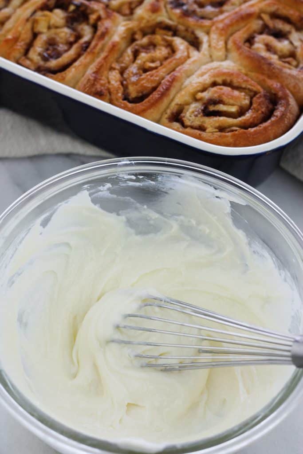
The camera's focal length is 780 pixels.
From the viewpoint of this shot, is the golden brown cinnamon roll located at 231,107 under 100 centimeters away? Yes.
From the viewpoint of this shot, is the spot at pixel 113,237 under 70 centimeters away? Yes.
From the viewpoint of this shot, is the spot at pixel 137,303 under 20 centimeters away? No.
From the viewpoint of this shot, is the spot at pixel 3,168 under 80 centimeters away? Yes.
